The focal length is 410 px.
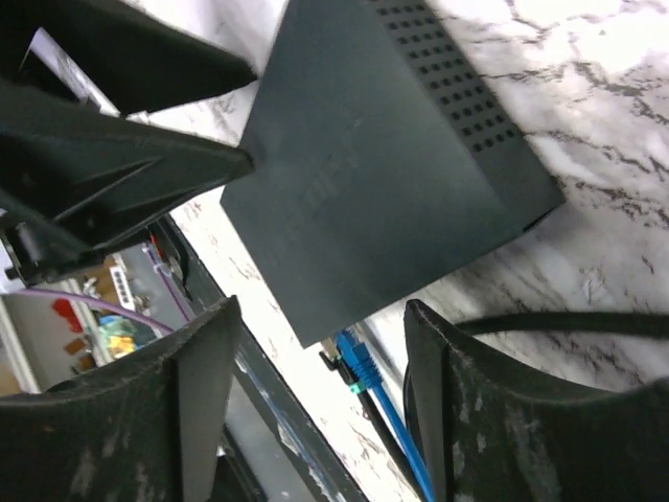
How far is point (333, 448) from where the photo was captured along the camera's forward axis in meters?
0.331

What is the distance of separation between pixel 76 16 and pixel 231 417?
57.3 centimetres

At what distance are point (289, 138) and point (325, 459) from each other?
30.7cm

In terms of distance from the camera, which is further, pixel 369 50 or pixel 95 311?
pixel 95 311

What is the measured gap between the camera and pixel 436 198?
113mm

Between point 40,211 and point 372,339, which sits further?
point 372,339

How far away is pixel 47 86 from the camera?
0.194 meters

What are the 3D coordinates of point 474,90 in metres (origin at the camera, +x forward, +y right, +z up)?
(0.111, 0.037, 0.044)

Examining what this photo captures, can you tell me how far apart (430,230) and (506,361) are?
45 millimetres

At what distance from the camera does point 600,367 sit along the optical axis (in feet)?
0.403

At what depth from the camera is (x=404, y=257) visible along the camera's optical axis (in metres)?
0.134

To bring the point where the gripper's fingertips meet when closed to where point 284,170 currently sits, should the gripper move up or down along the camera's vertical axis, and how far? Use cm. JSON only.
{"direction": "up", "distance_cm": 5.4}

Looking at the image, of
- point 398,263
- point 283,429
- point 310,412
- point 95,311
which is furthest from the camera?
point 95,311

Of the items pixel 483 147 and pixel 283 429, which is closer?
pixel 483 147

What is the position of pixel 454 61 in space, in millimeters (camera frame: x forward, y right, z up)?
(112, 32, 53)

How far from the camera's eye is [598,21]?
3.56 inches

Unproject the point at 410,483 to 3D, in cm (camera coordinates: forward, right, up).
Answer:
(23.1, 4.1, -13.0)

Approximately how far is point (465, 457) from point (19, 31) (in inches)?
8.59

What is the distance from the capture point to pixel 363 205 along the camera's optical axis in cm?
13.9

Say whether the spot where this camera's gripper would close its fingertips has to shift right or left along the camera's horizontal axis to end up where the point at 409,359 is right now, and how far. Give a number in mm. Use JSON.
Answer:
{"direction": "right", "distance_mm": 30}

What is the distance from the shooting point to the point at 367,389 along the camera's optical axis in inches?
9.13

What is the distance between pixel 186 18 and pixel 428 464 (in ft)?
0.846

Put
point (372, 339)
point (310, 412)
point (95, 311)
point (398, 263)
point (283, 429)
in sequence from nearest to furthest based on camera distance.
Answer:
1. point (398, 263)
2. point (372, 339)
3. point (310, 412)
4. point (283, 429)
5. point (95, 311)

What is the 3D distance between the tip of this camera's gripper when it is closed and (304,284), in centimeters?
4.9

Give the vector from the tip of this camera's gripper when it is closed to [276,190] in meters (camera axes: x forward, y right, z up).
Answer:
(0.032, -0.021, 0.047)

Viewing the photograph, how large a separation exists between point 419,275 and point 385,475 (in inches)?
8.02

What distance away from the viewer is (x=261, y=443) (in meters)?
0.528
